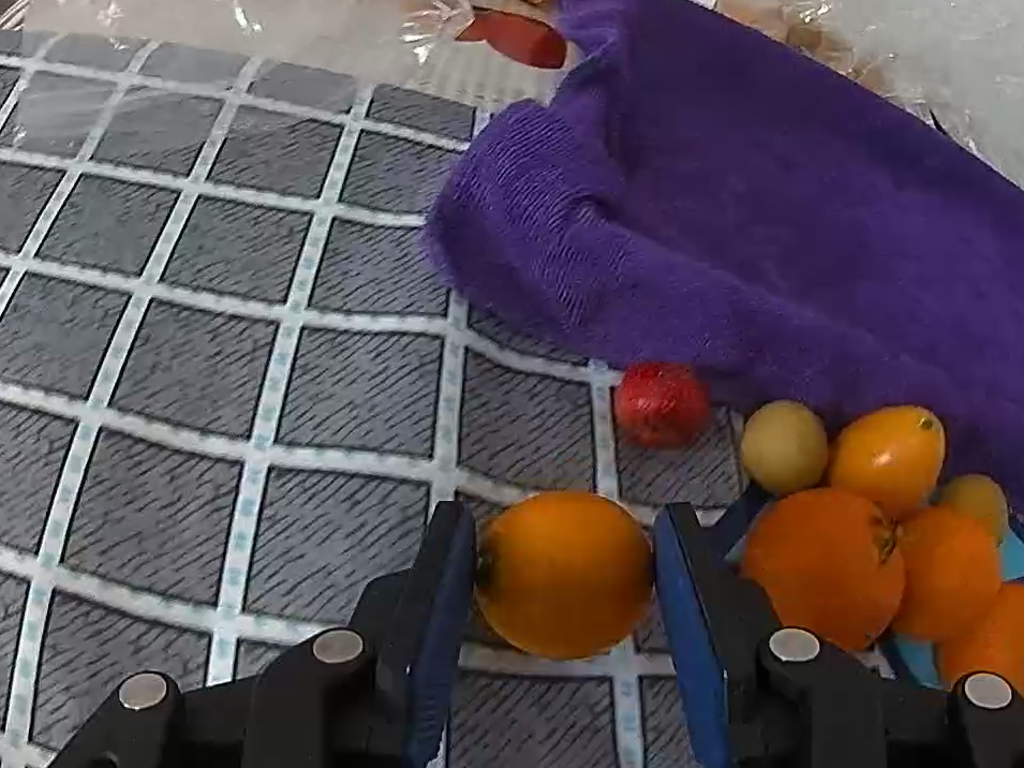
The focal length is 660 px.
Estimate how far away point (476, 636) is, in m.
0.126
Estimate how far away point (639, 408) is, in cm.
16.1
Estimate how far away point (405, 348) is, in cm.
15.8
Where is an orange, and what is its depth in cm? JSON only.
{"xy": [564, 572], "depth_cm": 10.8}
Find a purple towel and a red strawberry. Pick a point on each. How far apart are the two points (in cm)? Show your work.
Purple towel: at (811, 253), depth ≈ 24.3 cm
Red strawberry: at (661, 403), depth ≈ 16.0 cm
Difference across the image ≈ 8.9 cm
Depth difference = 24.3 − 16.0 = 8.3 cm
Total distance = √(difference across the image² + depth difference²) = √(8.9² + 8.3²) = 12.2 cm
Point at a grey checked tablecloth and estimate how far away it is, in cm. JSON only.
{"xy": [39, 360], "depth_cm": 12.3}
